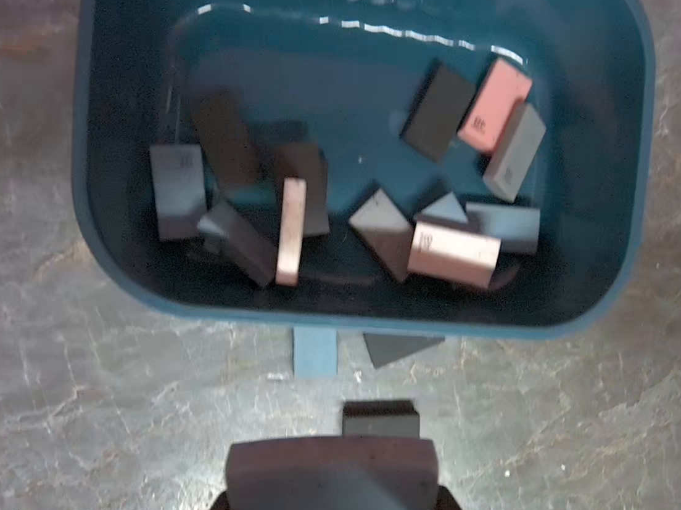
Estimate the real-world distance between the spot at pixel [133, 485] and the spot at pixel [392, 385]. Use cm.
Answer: 15.4 cm
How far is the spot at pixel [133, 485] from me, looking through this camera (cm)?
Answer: 22.2 cm
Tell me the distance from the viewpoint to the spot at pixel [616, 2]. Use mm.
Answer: 196 mm
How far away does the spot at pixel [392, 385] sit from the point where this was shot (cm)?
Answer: 24.5 cm
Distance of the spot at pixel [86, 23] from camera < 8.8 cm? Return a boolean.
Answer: false
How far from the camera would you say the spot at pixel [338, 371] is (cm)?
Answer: 24.0 cm
